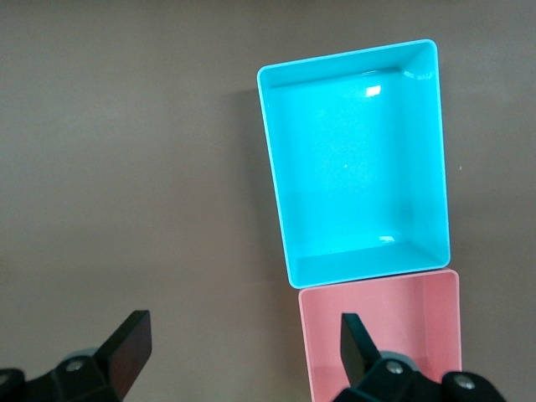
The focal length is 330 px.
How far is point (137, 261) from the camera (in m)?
0.592
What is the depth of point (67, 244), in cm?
59.0
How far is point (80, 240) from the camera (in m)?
0.588
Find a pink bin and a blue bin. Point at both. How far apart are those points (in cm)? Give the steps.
Pink bin: pixel (408, 313), depth ≈ 59.5 cm
Blue bin: pixel (353, 117), depth ≈ 54.1 cm
Gap in the image plane ≈ 36.6 cm
Depth gap = 59.5 - 54.1 = 5.4 cm
Total distance = √(gap in the image plane² + depth gap²) = √(36.6² + 5.4²) = 37.0 cm
